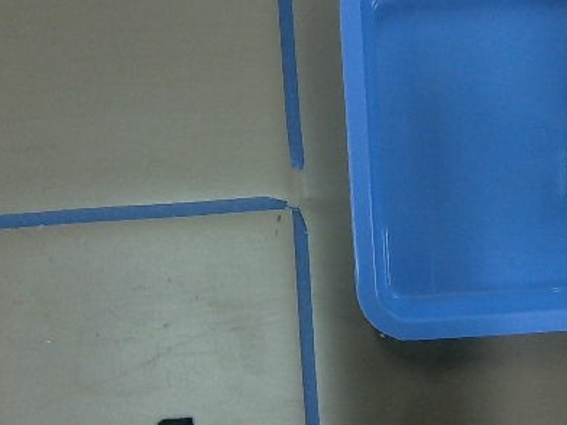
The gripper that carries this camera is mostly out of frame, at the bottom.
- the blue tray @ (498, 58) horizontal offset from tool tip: Right 9.1 cm
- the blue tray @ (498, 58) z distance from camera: 49.1 cm
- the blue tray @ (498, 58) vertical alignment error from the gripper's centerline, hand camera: Up 11.1 cm
